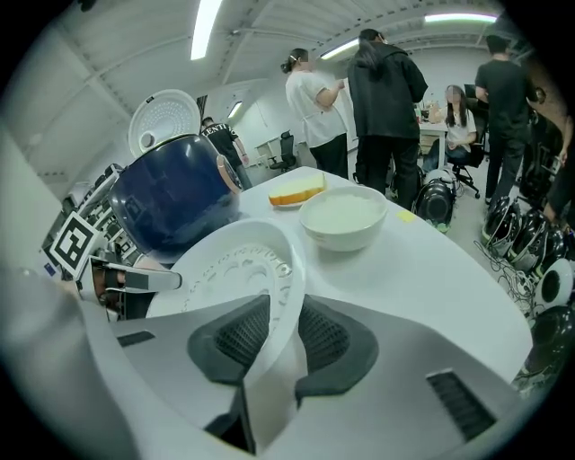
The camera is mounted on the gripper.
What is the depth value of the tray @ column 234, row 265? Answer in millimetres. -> around 174mm
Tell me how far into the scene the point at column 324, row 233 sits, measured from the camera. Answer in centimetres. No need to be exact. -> around 12cm
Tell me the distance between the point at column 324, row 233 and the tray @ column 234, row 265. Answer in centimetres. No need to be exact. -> around 13cm
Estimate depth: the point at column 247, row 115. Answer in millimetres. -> around 3585mm
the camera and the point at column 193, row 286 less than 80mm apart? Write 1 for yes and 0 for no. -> 0
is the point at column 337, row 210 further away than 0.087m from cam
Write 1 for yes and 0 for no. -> 1
